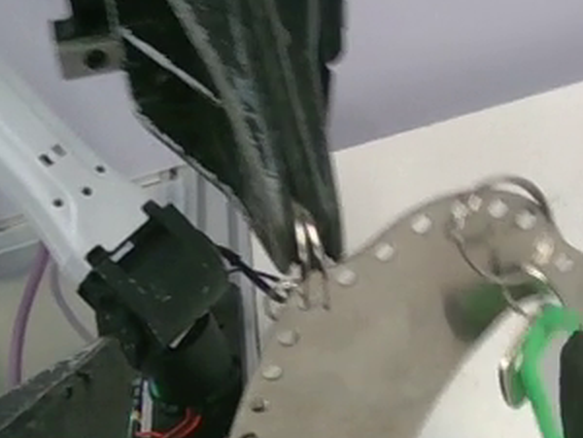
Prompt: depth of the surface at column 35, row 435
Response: 105 mm

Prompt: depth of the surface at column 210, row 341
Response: 581 mm

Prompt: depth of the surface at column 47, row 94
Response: 810 mm

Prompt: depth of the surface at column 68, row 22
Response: 236 mm

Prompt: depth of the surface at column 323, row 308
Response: 175 mm

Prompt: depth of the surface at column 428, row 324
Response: 174 mm

